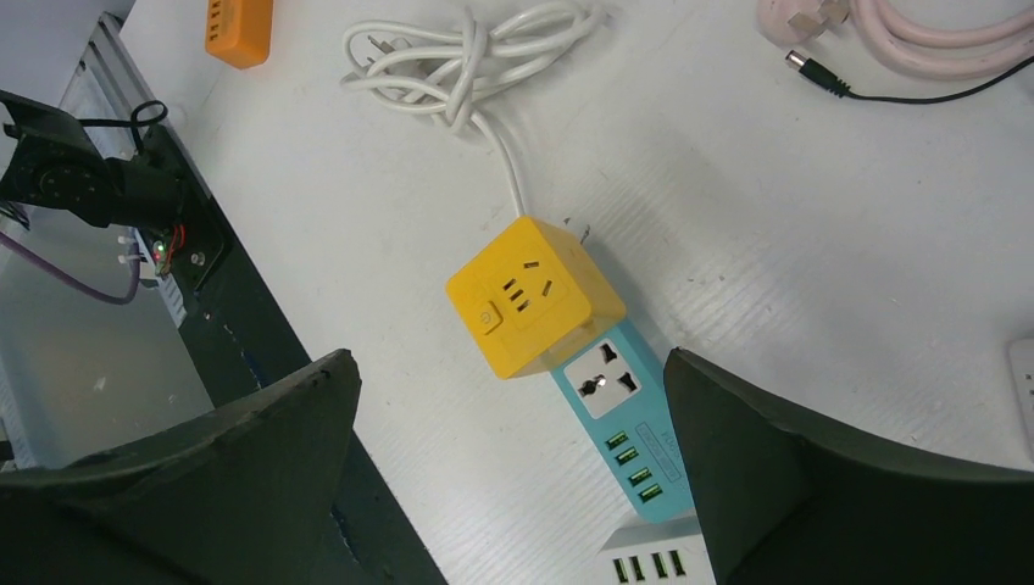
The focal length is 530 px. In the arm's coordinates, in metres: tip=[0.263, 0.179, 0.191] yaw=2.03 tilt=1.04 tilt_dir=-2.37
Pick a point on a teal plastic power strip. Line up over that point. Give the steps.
Teal plastic power strip: pixel (609, 378)
Going straight down, the gripper lands at: (647, 351)
Error right in the picture ≈ -0.020 m
Error up in the picture ≈ -0.015 m
Picture right, in the arm's axes = (cos(yaw), sin(yaw)) = (cos(2.03), sin(2.03)) = (-0.443, 0.896)
Picture up, in the arm's axes = (-sin(yaw), cos(yaw)) = (-0.896, -0.443)
Move = error right · picture right + error up · picture up = -0.020 · (-0.443, 0.896) + (-0.015) · (-0.896, -0.443) = (0.022, -0.011) m
Goal = tip + move = (0.263, 0.179) + (0.022, -0.011) = (0.285, 0.168) m
Length of the move = √(0.022² + (-0.011)²) = 0.025 m
Already lined up (within 0.02 m)? 0.025 ≥ 0.02, so no
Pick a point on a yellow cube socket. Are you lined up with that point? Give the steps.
Yellow cube socket: pixel (537, 301)
Going straight down, the gripper lands at: (647, 351)
Error right in the picture ≈ -0.033 m
Error up in the picture ≈ 0.023 m
Picture right, in the arm's axes = (cos(yaw), sin(yaw)) = (cos(2.03), sin(2.03)) = (-0.443, 0.896)
Picture up, in the arm's axes = (-sin(yaw), cos(yaw)) = (-0.896, -0.443)
Move = error right · picture right + error up · picture up = -0.033 · (-0.443, 0.896) + 0.023 · (-0.896, -0.443) = (-0.006, -0.040) m
Goal = tip + move = (0.263, 0.179) + (-0.006, -0.040) = (0.257, 0.139) m
Length of the move = √((-0.006)² + (-0.040)²) = 0.040 m
Lined up (within 0.02 m)? 0.040 ≥ 0.02, so no
